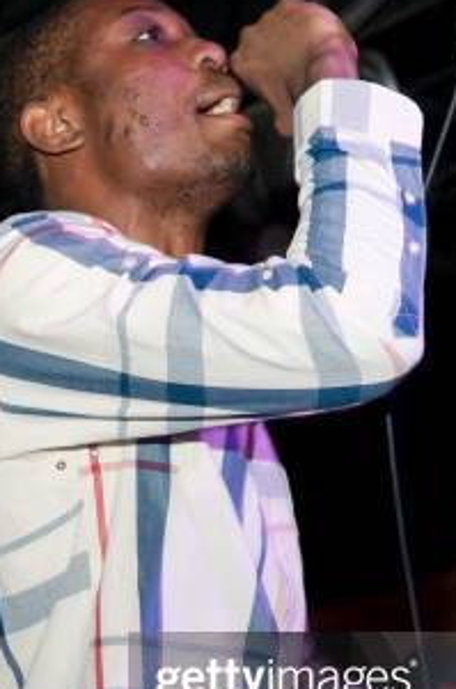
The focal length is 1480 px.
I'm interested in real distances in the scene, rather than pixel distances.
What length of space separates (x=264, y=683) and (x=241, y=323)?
0.31m

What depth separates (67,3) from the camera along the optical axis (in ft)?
5.95

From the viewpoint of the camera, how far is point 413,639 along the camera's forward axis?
1.61 m

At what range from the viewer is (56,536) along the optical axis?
4.23 feet

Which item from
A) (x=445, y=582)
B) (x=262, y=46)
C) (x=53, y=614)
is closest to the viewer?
(x=53, y=614)

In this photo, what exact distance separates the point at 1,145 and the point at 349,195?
648 millimetres

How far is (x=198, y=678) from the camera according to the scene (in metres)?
1.22

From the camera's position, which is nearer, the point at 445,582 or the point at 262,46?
the point at 262,46

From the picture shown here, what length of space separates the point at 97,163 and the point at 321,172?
362mm

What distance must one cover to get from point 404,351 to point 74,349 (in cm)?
29

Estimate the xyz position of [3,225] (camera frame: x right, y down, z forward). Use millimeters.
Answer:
(-215, -114, 1430)

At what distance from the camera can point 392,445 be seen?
165cm

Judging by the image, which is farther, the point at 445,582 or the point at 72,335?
the point at 445,582

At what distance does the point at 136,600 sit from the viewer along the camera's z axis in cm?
124

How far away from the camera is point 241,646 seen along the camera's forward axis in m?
1.26

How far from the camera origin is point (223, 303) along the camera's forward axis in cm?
128

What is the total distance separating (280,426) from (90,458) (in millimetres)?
5756

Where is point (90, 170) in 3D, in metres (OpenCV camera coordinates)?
(-0.15, -0.19, 1.67)

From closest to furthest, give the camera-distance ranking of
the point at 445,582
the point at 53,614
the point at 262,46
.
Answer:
the point at 53,614 < the point at 262,46 < the point at 445,582

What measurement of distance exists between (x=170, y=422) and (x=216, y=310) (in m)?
0.11

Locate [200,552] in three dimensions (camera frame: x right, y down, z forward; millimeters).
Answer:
(-24, 184, 1292)

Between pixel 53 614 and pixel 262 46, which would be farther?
pixel 262 46

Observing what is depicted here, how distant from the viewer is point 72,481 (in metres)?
1.32
